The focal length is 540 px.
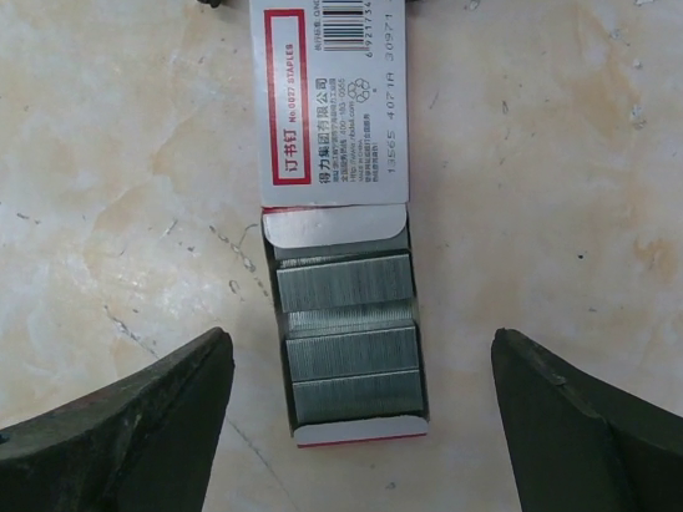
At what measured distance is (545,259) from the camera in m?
0.153

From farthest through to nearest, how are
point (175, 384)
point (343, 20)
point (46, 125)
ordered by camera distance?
1. point (46, 125)
2. point (343, 20)
3. point (175, 384)

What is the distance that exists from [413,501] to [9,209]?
147 mm

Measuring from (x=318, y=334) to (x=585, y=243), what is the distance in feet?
0.265

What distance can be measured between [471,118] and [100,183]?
0.105 metres

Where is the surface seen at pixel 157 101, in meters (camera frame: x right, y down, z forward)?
(-0.050, -0.042, 0.151)

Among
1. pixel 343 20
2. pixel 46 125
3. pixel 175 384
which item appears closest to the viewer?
pixel 175 384

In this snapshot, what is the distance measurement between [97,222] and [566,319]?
0.454 feet

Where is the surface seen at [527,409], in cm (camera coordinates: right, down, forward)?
(4.0, 3.3, 11.3)

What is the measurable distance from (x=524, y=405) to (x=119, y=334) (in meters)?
0.115

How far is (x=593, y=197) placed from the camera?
0.149 m

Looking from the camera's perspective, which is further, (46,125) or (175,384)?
(46,125)

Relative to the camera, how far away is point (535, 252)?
6.01 inches

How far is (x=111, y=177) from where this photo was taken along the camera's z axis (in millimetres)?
155

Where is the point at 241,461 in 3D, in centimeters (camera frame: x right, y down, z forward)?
(-3.1, 6.3, 16.6)

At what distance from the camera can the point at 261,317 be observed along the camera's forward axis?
0.523 ft

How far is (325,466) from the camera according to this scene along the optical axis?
0.165 meters

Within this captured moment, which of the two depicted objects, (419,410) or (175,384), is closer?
(175,384)

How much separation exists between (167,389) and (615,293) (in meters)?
0.125

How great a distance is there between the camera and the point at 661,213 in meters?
0.149

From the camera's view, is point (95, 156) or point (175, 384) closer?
point (175, 384)

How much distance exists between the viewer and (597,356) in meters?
0.156

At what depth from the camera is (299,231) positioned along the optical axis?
14.2 centimetres
